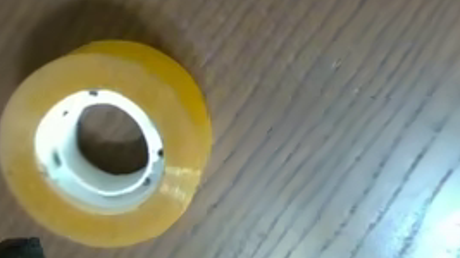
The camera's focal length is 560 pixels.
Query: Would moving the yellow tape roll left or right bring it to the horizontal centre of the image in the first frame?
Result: right
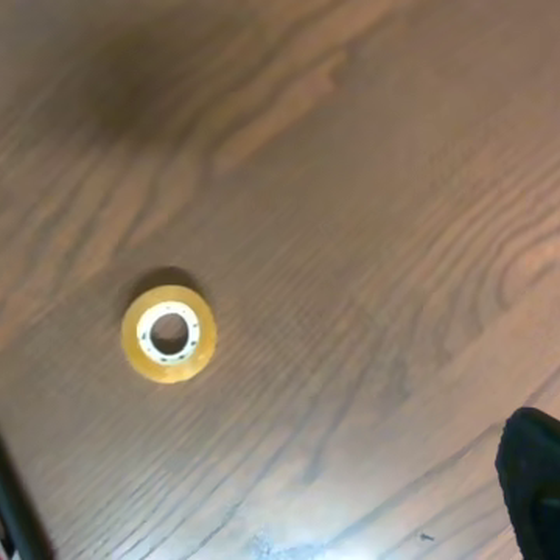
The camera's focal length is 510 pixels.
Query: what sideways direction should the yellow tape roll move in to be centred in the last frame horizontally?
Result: right
